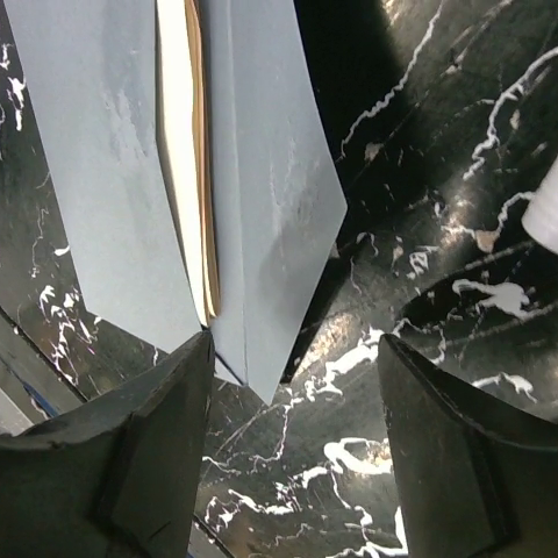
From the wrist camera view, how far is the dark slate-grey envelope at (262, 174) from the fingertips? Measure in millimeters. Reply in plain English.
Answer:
Right now, the dark slate-grey envelope at (262, 174) is 56 millimeters from the gripper tips.
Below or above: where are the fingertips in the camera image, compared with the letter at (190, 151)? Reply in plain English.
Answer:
The fingertips appear below the letter at (190, 151) in the camera image.
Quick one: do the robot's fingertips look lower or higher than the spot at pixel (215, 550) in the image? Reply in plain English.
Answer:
In the image, the robot's fingertips appear higher than the spot at pixel (215, 550).
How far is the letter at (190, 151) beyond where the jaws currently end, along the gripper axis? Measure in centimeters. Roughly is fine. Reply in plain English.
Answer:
Along the tool axis, the letter at (190, 151) sits beyond the tool tip by 6 centimeters.
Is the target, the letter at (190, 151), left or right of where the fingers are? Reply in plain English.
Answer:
Relative to the end effector, the letter at (190, 151) falls on the left.
